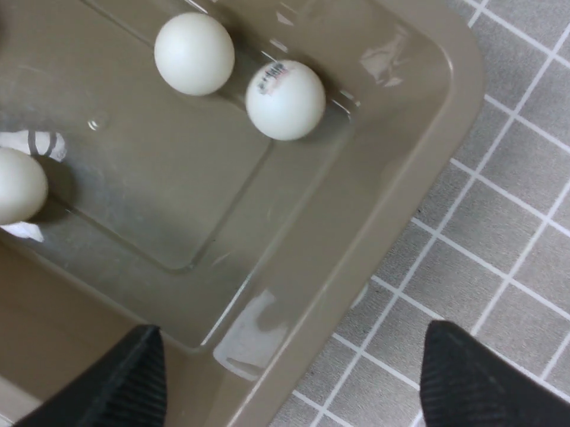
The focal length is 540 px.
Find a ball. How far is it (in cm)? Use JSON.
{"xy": [195, 55], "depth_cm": 26.3}
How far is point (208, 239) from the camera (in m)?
0.30
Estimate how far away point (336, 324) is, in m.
0.22
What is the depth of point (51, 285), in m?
0.29
